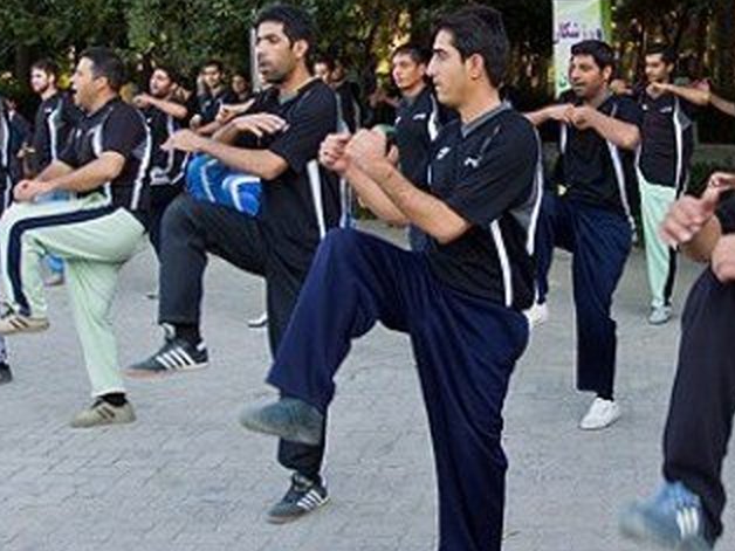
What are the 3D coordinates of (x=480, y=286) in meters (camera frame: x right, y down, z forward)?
(0.35, 0.03, 4.63)

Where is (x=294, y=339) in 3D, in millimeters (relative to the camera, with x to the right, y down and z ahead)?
(-216, 190, 4398)

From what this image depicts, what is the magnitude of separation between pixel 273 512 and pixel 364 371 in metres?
2.78

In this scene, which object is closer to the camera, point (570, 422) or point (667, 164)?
point (570, 422)

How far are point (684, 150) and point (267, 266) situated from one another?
4.51 meters

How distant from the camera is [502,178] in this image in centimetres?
446

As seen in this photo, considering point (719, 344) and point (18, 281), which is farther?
point (18, 281)

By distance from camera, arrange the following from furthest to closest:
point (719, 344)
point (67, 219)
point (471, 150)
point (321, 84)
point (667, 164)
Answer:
point (667, 164)
point (67, 219)
point (321, 84)
point (471, 150)
point (719, 344)

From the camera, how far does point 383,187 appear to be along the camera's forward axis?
14.0 ft

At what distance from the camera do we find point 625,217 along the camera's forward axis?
7.63 meters

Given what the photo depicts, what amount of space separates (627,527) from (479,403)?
1313 mm

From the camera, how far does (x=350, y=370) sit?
8.75m

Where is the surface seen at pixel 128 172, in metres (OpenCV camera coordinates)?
(-1.18, -0.51, 7.34)

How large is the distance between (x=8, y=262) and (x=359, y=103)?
979 centimetres

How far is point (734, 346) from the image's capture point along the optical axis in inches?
130

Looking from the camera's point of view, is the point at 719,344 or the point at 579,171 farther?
the point at 579,171

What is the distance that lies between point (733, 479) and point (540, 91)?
2342 centimetres

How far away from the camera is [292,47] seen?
5.91 meters

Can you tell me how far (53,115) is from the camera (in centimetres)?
1035

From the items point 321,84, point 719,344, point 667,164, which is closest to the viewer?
point 719,344

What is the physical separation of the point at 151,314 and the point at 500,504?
6.67 m

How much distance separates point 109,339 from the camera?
7.57m

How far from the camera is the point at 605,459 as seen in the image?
6753 mm
